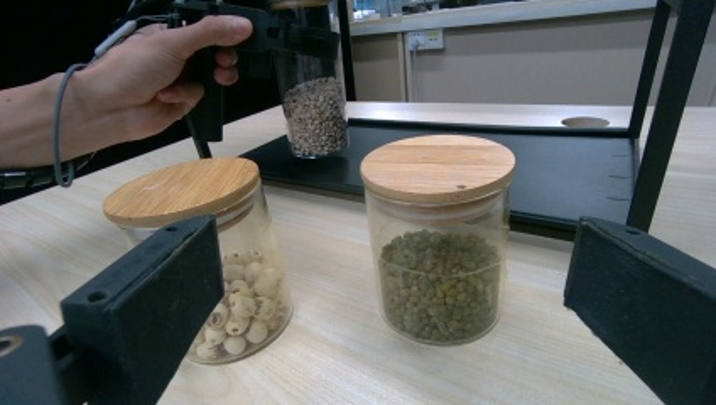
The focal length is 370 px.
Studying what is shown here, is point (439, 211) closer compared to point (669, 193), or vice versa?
point (439, 211)

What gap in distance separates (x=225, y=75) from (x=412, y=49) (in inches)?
73.89

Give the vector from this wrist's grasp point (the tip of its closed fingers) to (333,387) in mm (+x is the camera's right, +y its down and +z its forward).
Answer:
(-21, 87, 73)

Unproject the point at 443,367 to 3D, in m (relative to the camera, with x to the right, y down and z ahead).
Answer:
(0.044, 0.085, 0.189)

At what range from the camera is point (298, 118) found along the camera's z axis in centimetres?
41.9

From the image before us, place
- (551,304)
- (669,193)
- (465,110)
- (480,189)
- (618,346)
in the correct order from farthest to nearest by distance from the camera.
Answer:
1. (465,110)
2. (669,193)
3. (551,304)
4. (480,189)
5. (618,346)

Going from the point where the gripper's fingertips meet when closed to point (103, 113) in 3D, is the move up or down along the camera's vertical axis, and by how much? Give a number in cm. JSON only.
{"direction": "up", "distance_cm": 7.7}

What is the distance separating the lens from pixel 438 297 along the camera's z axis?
0.183 m

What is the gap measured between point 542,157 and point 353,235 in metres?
0.221

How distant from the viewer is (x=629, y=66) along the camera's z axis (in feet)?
4.970

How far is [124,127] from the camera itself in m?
0.301

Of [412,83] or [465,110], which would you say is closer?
[465,110]

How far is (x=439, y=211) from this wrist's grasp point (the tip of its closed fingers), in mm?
53

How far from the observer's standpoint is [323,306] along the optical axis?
0.239m

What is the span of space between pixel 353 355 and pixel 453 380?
0.176 ft

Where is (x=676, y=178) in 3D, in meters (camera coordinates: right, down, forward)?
(0.302, -0.023, 0.345)

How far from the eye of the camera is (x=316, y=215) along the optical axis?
1.160 feet

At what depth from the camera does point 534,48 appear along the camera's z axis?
1.676 meters

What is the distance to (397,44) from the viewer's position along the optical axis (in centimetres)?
204.0

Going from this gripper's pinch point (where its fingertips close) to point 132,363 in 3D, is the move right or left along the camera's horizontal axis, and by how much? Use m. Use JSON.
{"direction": "left", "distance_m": 0.046}

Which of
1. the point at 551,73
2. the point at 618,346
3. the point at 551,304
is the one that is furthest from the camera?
the point at 551,73

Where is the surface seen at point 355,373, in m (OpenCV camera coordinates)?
(-0.001, 0.090, 0.191)

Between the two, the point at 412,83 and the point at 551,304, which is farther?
the point at 412,83

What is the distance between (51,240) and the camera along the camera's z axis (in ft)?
1.249

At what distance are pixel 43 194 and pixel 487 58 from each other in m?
1.832

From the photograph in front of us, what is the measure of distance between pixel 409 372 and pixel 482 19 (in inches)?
74.66

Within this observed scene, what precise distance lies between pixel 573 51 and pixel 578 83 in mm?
142
